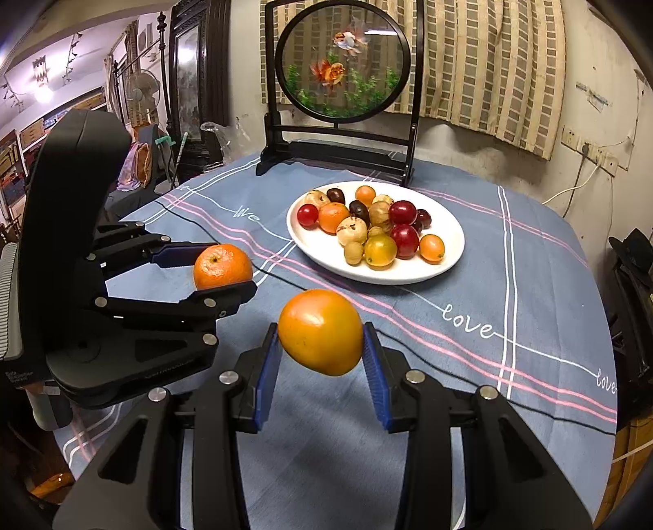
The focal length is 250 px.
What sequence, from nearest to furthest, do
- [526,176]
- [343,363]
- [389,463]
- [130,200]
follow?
[343,363] < [389,463] < [526,176] < [130,200]

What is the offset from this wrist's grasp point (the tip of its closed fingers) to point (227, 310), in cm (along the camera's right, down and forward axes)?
(-6.0, -0.9, 1.4)

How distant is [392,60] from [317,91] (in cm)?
17.8

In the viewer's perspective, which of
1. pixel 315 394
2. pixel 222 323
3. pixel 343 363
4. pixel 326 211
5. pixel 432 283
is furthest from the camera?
pixel 326 211

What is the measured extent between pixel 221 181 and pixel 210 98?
1192 mm

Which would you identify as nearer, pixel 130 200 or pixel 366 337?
pixel 366 337

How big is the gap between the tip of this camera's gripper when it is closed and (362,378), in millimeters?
104

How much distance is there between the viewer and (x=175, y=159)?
1581mm

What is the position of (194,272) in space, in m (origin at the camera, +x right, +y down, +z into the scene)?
(-0.092, 0.005, 0.163)

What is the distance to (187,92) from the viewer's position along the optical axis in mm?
1224

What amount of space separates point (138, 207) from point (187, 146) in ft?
1.975

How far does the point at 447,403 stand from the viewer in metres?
0.061

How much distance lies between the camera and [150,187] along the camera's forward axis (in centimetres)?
156.3

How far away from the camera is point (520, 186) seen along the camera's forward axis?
2.632 feet

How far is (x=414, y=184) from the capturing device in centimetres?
49.8

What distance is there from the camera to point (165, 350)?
0.087 m

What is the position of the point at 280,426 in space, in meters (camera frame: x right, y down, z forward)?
(-0.035, 0.130, 0.172)

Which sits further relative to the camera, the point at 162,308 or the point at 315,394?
the point at 315,394

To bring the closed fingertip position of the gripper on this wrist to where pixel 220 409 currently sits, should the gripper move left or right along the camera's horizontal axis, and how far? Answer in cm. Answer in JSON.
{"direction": "left", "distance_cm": 3.0}

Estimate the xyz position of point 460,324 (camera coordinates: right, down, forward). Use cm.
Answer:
(14.9, 6.3, 23.9)

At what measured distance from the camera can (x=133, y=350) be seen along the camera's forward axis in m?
0.076

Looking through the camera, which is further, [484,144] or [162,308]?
[484,144]

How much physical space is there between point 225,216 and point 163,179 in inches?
79.66

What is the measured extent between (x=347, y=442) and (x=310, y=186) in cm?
43.9

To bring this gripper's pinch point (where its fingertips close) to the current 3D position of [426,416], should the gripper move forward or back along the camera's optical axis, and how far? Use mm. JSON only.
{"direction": "back", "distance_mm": 72}

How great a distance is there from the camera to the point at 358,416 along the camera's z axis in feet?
0.584

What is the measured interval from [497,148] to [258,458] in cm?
119.1
